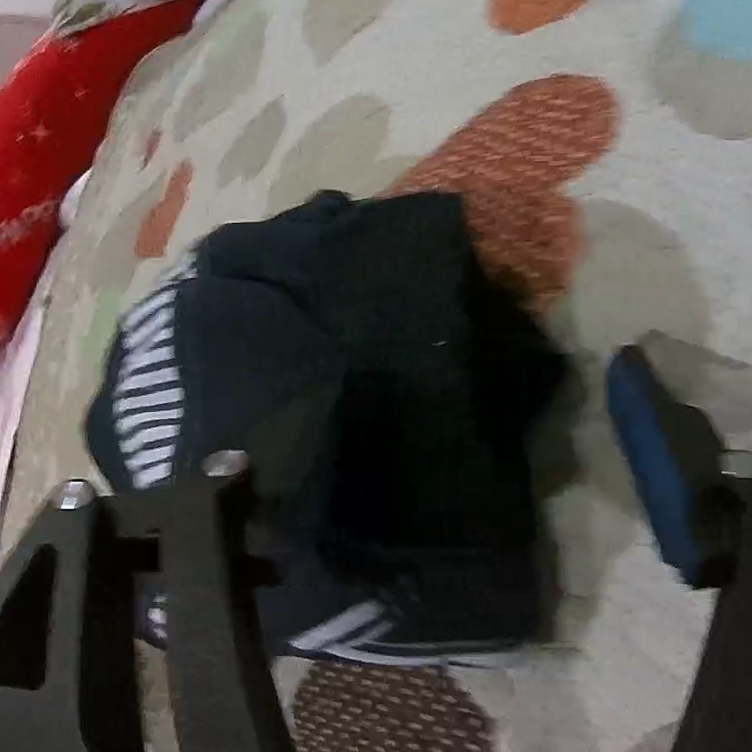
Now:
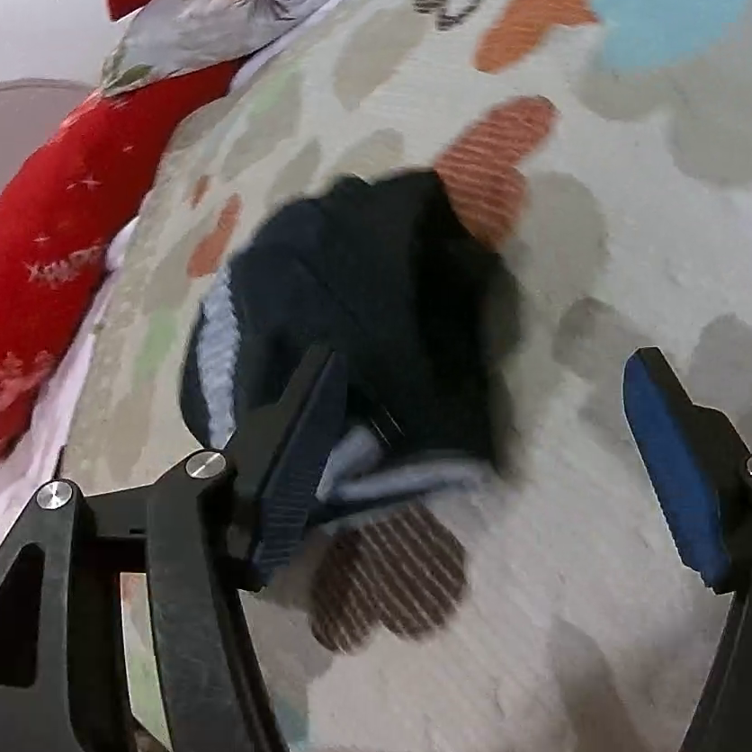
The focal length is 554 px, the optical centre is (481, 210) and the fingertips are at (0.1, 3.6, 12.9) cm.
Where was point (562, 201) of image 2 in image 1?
[636, 254]
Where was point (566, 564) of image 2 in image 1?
out of view
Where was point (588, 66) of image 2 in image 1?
[666, 41]
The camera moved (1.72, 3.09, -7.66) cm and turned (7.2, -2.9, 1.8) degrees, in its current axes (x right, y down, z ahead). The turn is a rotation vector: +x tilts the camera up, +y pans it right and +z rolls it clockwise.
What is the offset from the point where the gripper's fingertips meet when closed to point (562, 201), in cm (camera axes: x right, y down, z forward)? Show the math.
Match in image 1: (636, 254)
Lens distortion: small
With the camera's turn undone = (636, 254) rotated by (-7.2, 2.9, -1.8) degrees = (672, 321)
Disparity in y = 321 - 201 = 120 px
Pixels from centre = 321 - 210 = 111 px
Depth = (focal length * move down - pixels from centre * move ahead) / disparity = (554 * 3.09 - 111 * (-7.66)) / 120 = (1711.86 - (-850.26)) / 120 = 2562.12 / 120 = 21.4 cm
Right of the camera = (x - centre x) * depth / focal length = (562 - 481) * 21.4 / 554 = 3.1 cm
Down from the camera = (y - centre y) * depth / focal length = (201 - 210) * 21.4 / 554 = -0.3 cm
From the fingertips = (right, down, depth) - fingertips = (3.1, -0.3, 21.4) - (0.1, 3.6, 12.9) = (3.0, -3.9, 8.5) cm
Would closing now pinch that exact spot? no
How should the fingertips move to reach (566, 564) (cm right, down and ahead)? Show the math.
Match in image 1: out of view, so can't triangulate
Estimated depth: about 13.2 cm
Right of the camera: about 2.4 cm
Down from the camera: about 10.0 cm
From the fingertips = (right, down, depth) - fingertips = (2.4, 10.0, 13.2) - (0.1, 3.6, 12.9) = (2.3, 6.4, 0.3) cm
Would closing now pinch that exact spot? no
